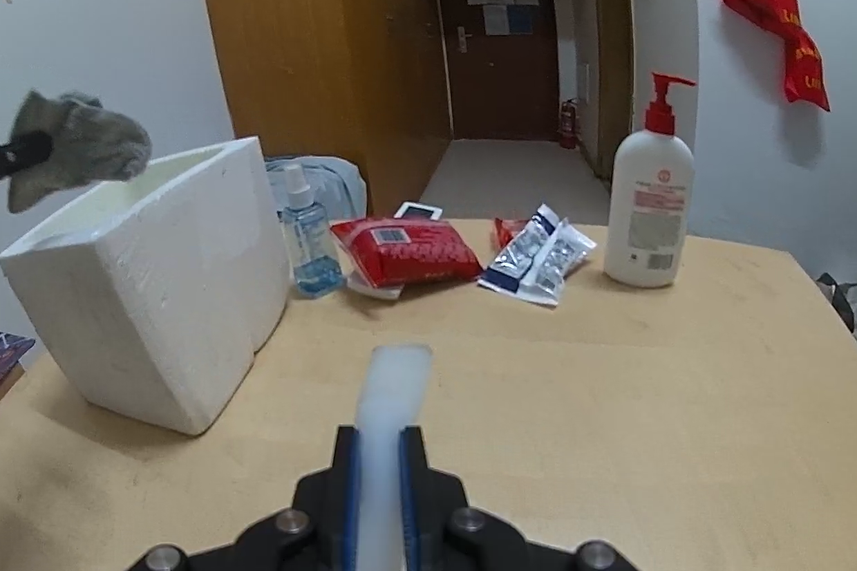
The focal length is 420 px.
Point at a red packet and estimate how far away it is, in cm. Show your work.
Position in the image: (412, 257)
Endpoints: (346, 253), (474, 253)
Span in pixels = 474 - 346 = 128 px
True span: about 11.5 cm
Depth = focal length * true span / span in pixels = 420 * 11.5 / 128 = 37.7 cm
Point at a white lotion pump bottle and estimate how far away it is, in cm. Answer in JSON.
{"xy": [650, 205], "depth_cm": 29.6}
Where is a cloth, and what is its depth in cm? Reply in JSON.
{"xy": [90, 143], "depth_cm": 19.5}
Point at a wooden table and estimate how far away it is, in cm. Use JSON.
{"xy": [585, 413], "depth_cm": 25.0}
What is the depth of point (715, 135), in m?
1.010
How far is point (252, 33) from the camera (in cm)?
135.3
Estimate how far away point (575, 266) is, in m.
0.375
